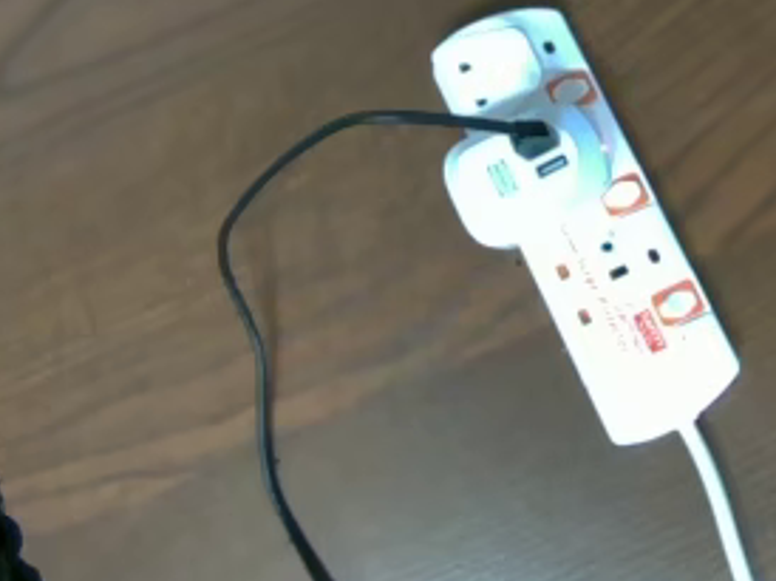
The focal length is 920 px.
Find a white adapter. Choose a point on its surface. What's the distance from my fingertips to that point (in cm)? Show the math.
Where the fingertips would meet: at (448, 542), depth ≈ 9.5 cm
White adapter: at (556, 199), depth ≈ 39.1 cm
Ahead = object depth − fingertip depth = 39.1 − 9.5 = 29.6 cm
Right of the fingertips ≈ 4.5 cm
Down from the fingertips ≈ -3.7 cm
Distance = √(ahead² + right² + down²) = √(29.6² + 4.5² + (-3.7)²) = 30.2 cm
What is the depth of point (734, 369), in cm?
40.5
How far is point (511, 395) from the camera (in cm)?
43.9
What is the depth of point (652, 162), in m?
0.443
